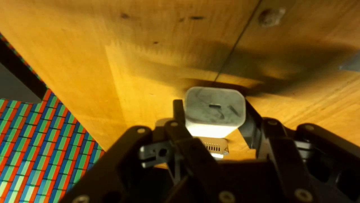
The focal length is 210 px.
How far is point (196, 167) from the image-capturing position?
81 mm

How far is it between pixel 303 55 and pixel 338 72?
28 millimetres

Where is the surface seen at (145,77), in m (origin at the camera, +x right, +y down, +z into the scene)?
(-0.027, -0.019, 0.155)

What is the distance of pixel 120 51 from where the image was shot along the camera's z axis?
131 mm

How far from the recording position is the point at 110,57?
0.14 m

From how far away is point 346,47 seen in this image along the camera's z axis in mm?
104

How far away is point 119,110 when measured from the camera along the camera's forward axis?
0.736 feet

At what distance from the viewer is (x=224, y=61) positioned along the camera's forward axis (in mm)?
126

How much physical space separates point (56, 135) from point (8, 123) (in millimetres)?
177

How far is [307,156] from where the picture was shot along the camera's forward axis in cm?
11.8

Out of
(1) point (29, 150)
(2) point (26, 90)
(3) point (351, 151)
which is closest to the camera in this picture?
(3) point (351, 151)

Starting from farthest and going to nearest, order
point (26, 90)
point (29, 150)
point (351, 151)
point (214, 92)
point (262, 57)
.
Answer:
point (29, 150), point (26, 90), point (214, 92), point (262, 57), point (351, 151)

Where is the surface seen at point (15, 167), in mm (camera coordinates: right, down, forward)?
(-543, 213, 679)

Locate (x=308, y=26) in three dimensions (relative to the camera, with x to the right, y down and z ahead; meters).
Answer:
(0.059, -0.035, 0.095)

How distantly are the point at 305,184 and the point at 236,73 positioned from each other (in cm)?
8.0

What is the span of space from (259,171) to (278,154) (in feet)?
0.04

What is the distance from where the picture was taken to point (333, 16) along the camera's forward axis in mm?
89

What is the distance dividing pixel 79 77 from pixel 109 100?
42mm

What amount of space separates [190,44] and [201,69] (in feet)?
0.08

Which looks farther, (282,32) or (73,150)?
(73,150)

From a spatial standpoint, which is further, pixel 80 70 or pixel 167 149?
pixel 80 70

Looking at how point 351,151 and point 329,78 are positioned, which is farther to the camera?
point 329,78

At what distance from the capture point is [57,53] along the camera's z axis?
143 millimetres
